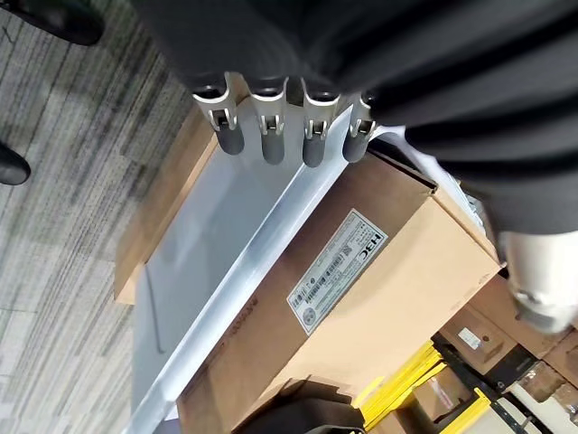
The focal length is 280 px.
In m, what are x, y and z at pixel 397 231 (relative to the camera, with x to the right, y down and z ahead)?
(0.083, -0.002, 0.228)

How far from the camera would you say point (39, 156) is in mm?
501

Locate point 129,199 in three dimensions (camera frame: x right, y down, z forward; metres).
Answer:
(-0.351, -0.073, 0.599)

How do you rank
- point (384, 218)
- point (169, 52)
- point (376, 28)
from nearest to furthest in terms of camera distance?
point (376, 28)
point (169, 52)
point (384, 218)

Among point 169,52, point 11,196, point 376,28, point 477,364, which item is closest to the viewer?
point 376,28

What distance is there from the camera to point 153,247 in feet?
1.724

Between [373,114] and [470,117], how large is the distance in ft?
0.082

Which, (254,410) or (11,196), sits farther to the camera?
(11,196)

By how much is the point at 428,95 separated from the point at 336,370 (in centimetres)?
32.2

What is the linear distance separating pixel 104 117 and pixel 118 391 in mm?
879

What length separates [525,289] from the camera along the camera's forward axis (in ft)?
0.432

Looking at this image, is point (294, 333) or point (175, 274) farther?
point (175, 274)

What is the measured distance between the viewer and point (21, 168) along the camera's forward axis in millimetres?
495

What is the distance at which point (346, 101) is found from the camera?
0.248 metres

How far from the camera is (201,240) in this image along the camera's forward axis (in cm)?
39.4

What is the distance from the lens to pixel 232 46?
6.8cm

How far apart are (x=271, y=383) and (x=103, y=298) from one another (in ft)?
2.157

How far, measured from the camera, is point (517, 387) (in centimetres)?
133.3

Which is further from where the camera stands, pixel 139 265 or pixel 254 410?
pixel 139 265

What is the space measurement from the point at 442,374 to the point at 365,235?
5.361ft

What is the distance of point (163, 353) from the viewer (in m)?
0.366

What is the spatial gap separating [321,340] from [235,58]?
0.252 meters

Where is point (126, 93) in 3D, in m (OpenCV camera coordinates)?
(-0.294, -0.246, 0.494)
